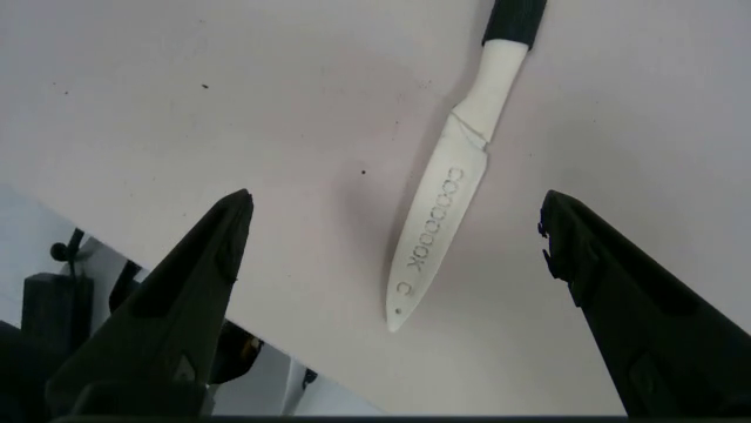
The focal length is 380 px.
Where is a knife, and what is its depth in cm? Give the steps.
Position in the image: (440, 223)
Edge pixels: (433, 151), (485, 173)
Size in the image = sqrt((485 - 433)^2 + (173 - 151)^2) = 56 px
Actual size ≈ 2.7 cm
Distance from the camera = focal length * actual size / size in the image = 380 * 2.7 / 56 = 18.3 cm
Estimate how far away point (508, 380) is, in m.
0.198
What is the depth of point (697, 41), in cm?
17.6
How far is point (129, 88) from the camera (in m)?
0.177
